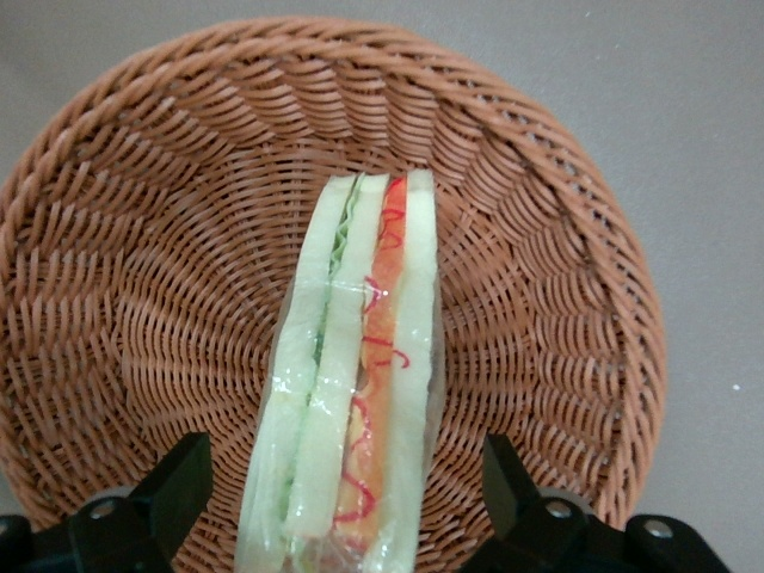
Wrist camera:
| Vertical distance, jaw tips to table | 3.3 in. |
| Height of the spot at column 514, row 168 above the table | 1.8 in. |
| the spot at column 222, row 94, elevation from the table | 1.6 in. |
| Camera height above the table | 9.1 in. |
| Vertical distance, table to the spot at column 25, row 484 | 2.1 in. |
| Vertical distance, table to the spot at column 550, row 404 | 0.8 in. |
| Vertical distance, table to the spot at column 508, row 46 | 0.0 in. |
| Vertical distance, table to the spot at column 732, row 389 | 0.0 in. |
